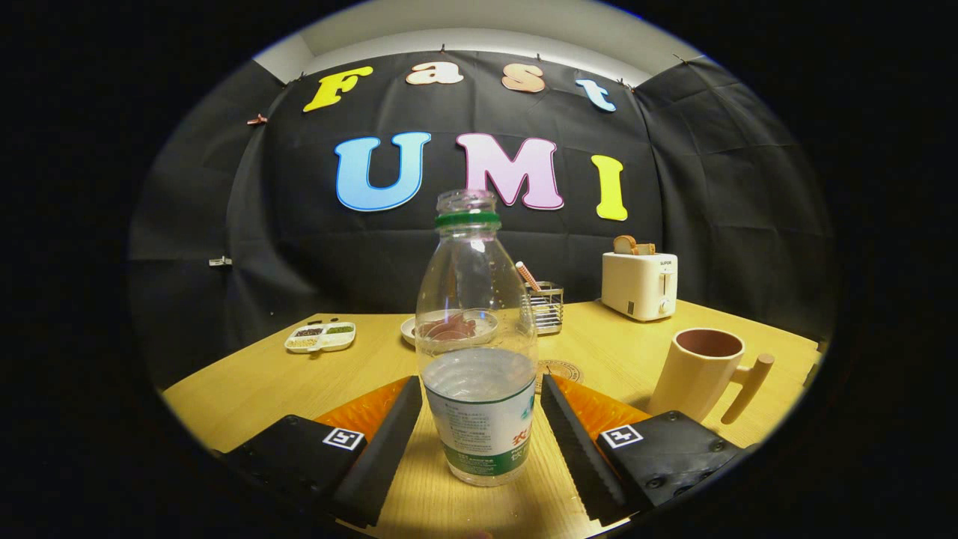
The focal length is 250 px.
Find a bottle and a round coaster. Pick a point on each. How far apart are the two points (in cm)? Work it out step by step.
Bottle: at (474, 332), depth: about 11.1 cm
Round coaster: at (554, 367), depth: about 31.2 cm
Gap across the image: about 15.1 cm
Depth gap = 31.2 - 11.1 = 20.1 cm
Straight-line distance = sqrt(gap across the image^2 + depth gap^2) = sqrt(15.1^2 + 20.1^2) = 25.1 cm
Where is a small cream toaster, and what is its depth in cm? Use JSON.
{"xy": [640, 275], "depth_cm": 46.4}
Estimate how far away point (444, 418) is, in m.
0.116
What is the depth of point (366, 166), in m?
0.604
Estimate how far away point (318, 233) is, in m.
0.600
